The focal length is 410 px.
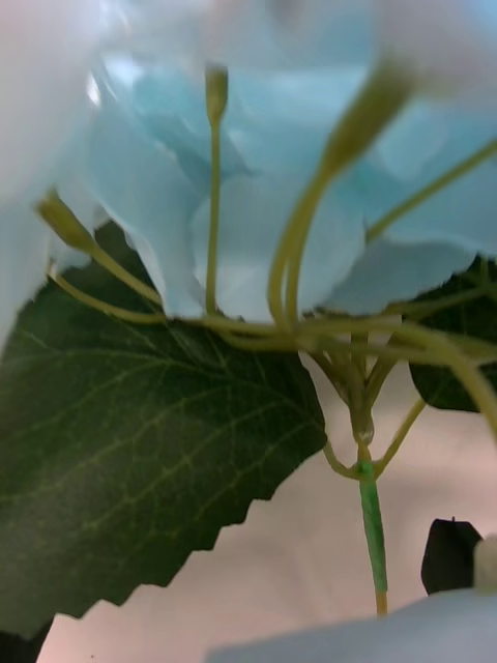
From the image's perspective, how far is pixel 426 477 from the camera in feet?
0.435

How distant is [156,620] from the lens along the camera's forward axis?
0.457 feet

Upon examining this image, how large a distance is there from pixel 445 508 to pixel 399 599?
0.040 meters

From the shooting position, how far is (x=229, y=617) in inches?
5.56

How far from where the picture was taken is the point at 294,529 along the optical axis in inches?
5.27

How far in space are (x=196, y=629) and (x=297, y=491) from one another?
65 mm

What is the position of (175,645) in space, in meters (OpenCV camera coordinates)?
(-0.025, 0.112, 0.143)

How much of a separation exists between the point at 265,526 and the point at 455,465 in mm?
65

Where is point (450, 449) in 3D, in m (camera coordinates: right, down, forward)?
(0.066, 0.038, 0.130)

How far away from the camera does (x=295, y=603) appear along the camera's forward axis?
14.2 cm

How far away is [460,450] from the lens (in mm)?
131

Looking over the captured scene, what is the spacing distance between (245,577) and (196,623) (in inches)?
1.01

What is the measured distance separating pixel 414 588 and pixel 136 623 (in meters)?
0.099

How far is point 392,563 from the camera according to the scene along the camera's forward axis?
0.141 m

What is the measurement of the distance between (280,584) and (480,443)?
3.26 inches

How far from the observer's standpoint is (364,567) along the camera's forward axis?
141 millimetres

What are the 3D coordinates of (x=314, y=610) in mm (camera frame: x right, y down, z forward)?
(24, 100, 143)

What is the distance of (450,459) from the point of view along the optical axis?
13.1 centimetres
